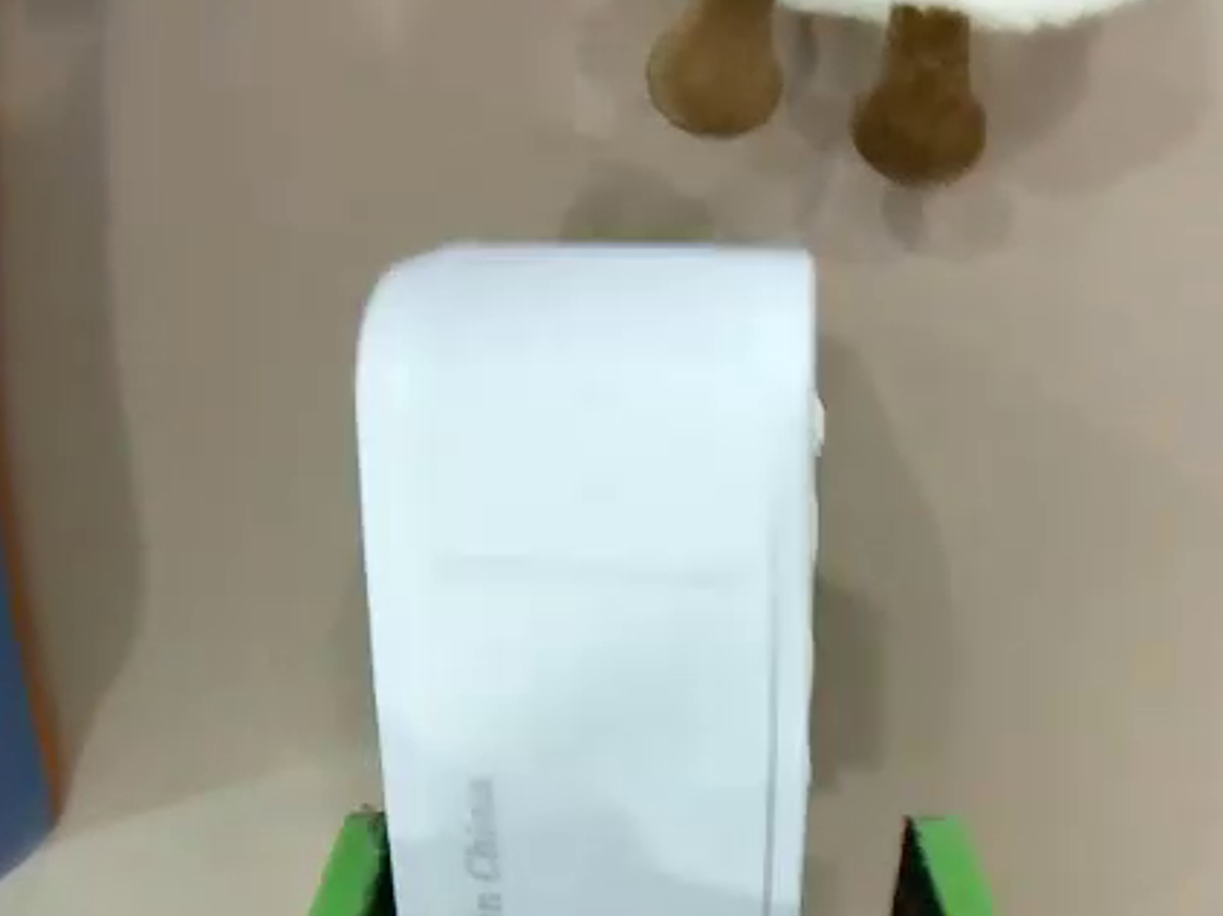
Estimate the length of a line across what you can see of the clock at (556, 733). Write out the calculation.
Real size ≈ 4.5 cm
Edge pixels: (380, 733), (808, 733)
Apparent size = 808 − 380 = 428 px
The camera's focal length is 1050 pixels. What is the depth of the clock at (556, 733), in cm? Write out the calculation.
Depth = focal length × real size / apparent size = 1050 × 4.5 / 428 = 11.0 cm
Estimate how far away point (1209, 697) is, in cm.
15.8
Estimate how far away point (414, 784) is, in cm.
11.1
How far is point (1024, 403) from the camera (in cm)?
15.4
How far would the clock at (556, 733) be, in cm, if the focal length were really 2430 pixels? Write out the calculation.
Depth = focal length × real size / apparent size = 2430 × 4.5 / 428 = 25.5 cm
